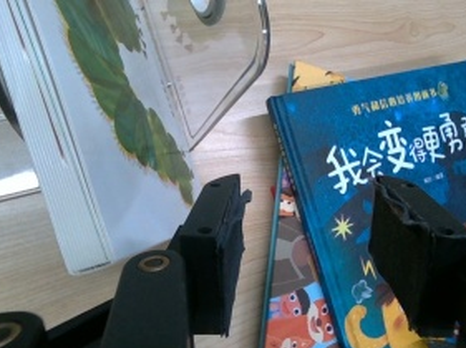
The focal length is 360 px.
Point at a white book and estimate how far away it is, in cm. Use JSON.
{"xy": [116, 113], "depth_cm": 14.3}
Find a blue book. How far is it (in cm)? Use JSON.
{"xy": [402, 125], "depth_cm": 28.6}
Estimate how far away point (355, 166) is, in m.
0.26
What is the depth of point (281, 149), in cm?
24.7
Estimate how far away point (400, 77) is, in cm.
29.1
